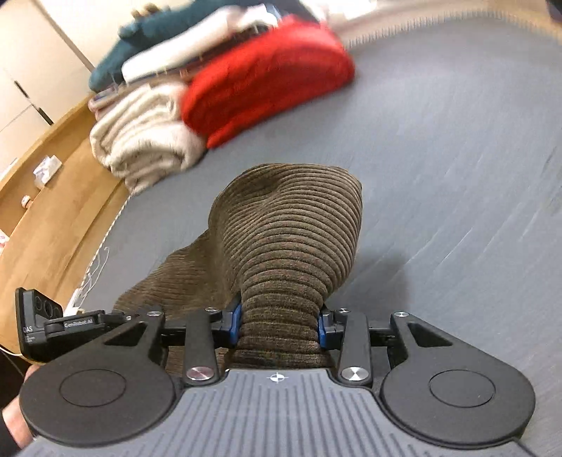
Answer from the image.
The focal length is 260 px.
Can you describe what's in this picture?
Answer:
A black gripper holds a bunched brown and dark striped fabric over a grey surface, with folded red, cream, white and teal textiles piled behind it and a wooden surface at the left.
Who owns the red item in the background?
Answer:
The photo can't tell me that.
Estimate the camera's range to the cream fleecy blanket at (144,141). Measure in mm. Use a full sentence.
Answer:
Seen from the camera, the cream fleecy blanket at (144,141) lies at a depth of 905 millimetres.
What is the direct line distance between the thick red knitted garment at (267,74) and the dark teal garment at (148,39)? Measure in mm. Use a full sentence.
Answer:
In the real scene, the thick red knitted garment at (267,74) and the dark teal garment at (148,39) are separated by 682 millimetres, point to point.
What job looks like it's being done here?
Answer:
Handling or folding laundry, it seems.
